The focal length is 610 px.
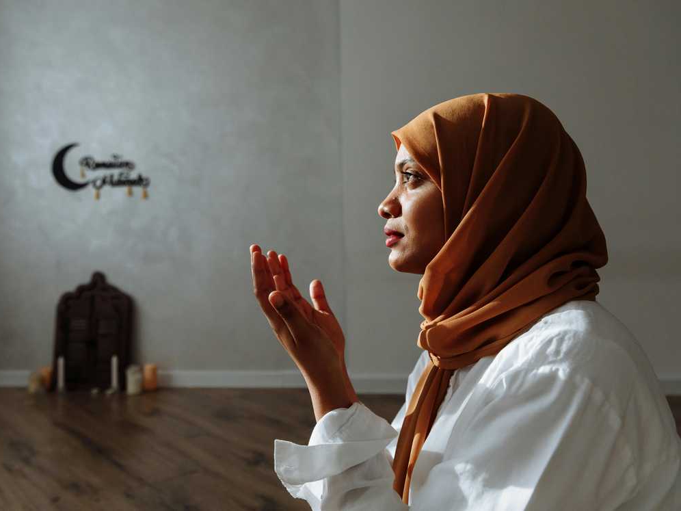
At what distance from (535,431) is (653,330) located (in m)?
3.56

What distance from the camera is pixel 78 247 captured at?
448cm

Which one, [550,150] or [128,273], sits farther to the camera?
[128,273]

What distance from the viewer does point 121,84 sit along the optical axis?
14.6 ft

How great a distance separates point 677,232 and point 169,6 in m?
3.77

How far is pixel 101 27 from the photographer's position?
446 cm

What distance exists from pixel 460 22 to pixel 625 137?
1.28m

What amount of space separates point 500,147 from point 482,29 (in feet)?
10.6

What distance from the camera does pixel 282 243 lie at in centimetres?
433

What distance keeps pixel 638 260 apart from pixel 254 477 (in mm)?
2741

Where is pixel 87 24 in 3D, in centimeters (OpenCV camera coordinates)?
(-185, -170, 446)

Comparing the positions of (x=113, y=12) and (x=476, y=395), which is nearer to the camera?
(x=476, y=395)

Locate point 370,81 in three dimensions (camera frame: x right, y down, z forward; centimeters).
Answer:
(20, -116, 409)

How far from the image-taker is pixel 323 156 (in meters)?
4.31

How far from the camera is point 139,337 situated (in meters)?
4.45

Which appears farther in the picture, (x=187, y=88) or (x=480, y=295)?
(x=187, y=88)

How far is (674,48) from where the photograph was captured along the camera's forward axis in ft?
12.6

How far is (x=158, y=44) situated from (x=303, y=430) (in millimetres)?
2956

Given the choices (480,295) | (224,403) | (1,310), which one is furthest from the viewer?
(1,310)

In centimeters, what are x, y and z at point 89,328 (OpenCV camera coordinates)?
(-182, 53, 441)

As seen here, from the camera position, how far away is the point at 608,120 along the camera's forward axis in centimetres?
386

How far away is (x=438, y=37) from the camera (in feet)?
13.2

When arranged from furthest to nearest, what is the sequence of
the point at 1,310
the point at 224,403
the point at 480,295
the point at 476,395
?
the point at 1,310
the point at 224,403
the point at 480,295
the point at 476,395
